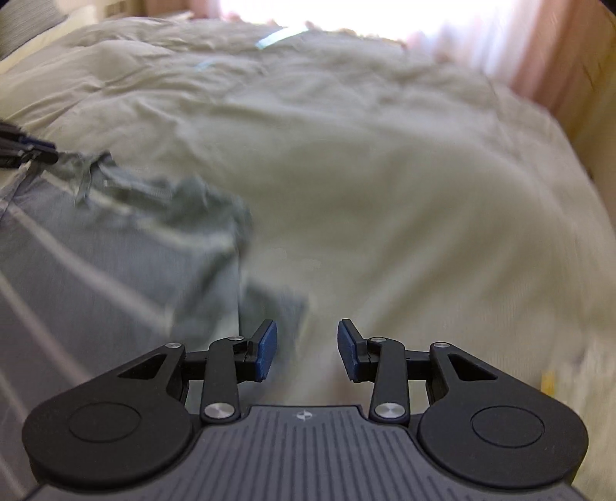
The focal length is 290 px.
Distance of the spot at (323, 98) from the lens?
Roughly 45.0 centimeters.
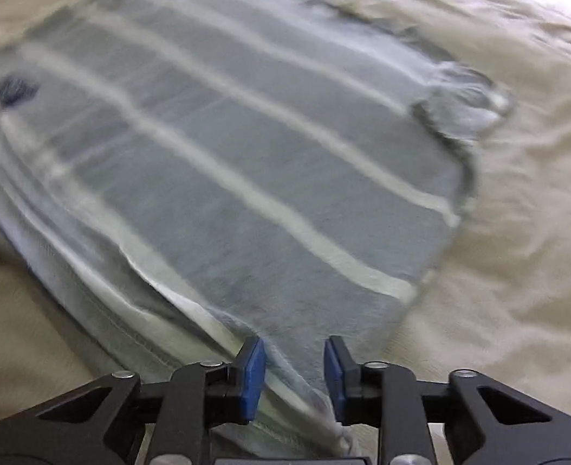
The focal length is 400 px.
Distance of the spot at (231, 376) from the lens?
Roughly 9.6 centimeters.
